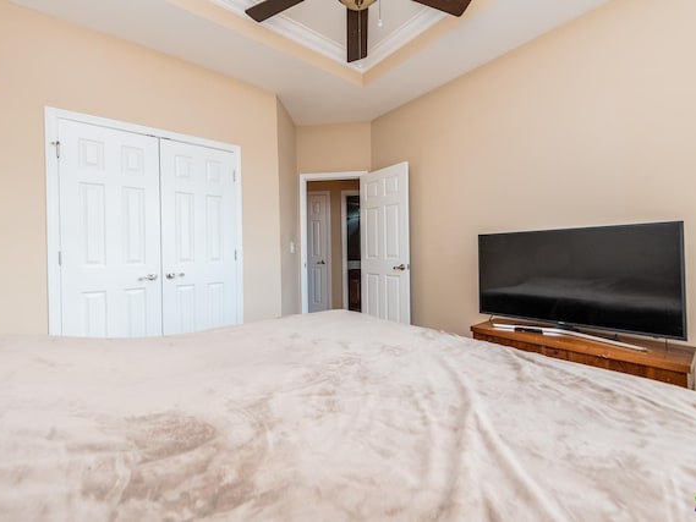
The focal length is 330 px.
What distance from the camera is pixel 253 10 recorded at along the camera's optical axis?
85.1 inches

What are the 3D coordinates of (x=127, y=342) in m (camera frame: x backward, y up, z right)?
(-1.19, -0.30, -0.80)

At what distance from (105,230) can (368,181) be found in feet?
8.50

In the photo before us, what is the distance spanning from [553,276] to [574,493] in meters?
2.09

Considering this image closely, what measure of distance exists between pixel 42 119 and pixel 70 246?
842mm

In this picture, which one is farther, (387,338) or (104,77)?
(104,77)

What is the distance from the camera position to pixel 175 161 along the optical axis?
8.86ft

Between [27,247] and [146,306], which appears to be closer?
[27,247]

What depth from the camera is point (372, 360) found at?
1092 mm

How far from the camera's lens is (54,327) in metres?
2.16

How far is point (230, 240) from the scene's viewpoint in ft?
9.92

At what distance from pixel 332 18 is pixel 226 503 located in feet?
10.1

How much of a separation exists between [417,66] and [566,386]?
112 inches

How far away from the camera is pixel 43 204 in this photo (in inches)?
83.8

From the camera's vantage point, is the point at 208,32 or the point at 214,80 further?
the point at 214,80

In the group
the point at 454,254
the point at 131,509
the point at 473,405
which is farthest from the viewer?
the point at 454,254

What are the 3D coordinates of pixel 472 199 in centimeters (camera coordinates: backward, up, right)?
(-303, 55, 113)

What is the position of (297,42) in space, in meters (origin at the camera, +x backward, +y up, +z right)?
(-2.71, 1.79, -0.41)

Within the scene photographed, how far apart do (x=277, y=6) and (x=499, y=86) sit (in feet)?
6.10

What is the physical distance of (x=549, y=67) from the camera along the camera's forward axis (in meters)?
2.49

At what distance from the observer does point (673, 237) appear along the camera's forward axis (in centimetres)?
181

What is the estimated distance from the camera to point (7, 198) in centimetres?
202

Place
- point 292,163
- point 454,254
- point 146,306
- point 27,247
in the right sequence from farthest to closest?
1. point 292,163
2. point 454,254
3. point 146,306
4. point 27,247
